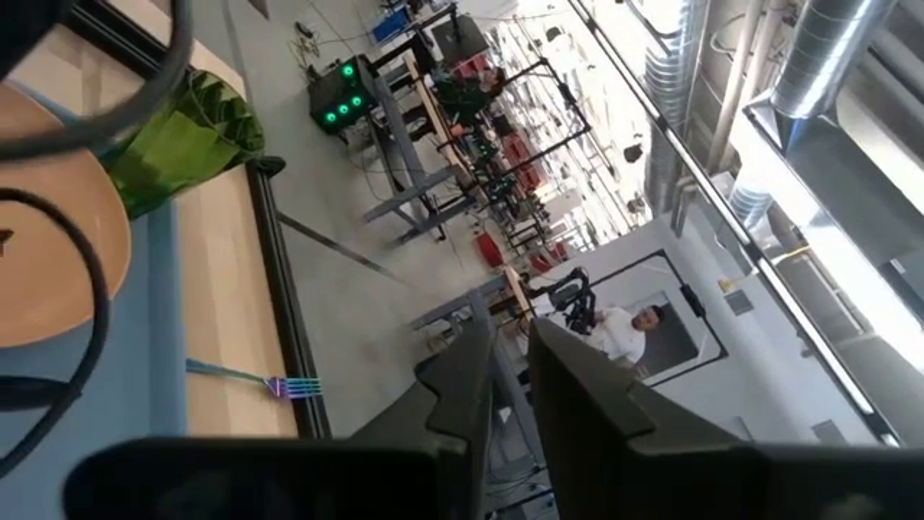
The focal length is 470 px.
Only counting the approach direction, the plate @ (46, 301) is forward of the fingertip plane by 22cm.
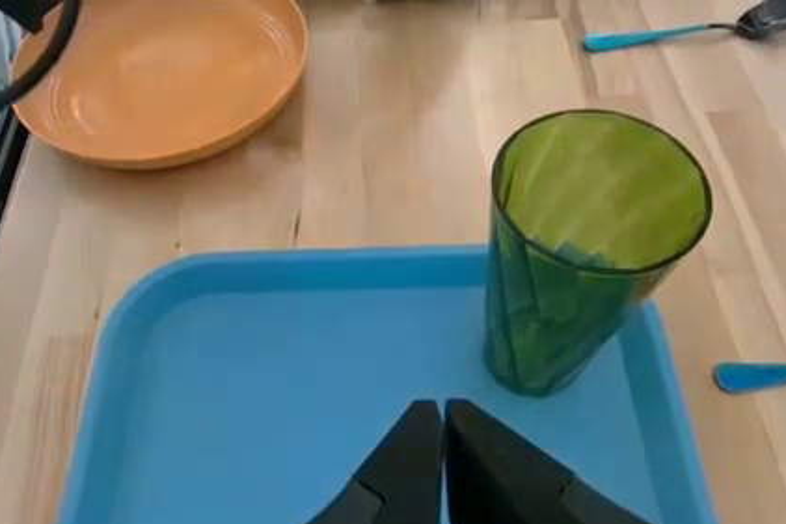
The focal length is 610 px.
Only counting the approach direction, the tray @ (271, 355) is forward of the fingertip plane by 27cm.
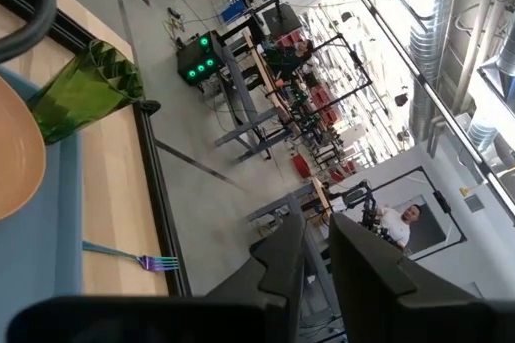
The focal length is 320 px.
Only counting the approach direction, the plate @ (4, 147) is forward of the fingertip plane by 28cm.
